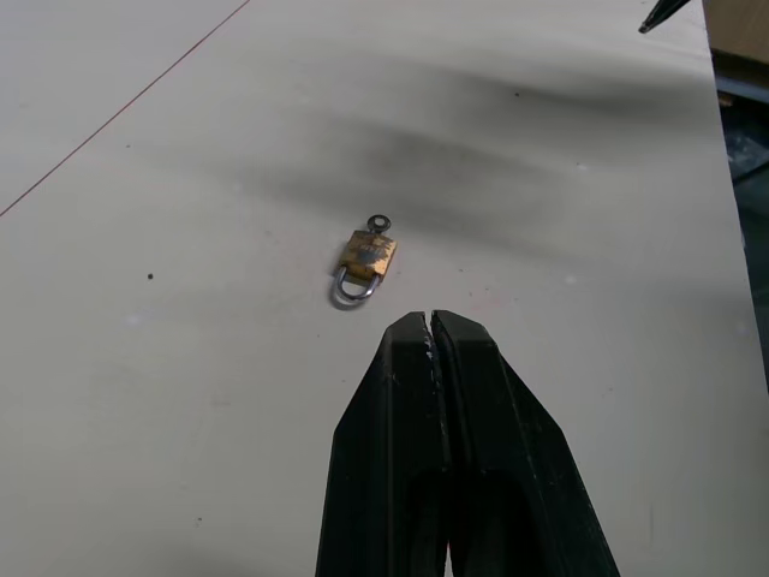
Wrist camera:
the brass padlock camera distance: 22.3 cm.
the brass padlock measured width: 2.3 cm.
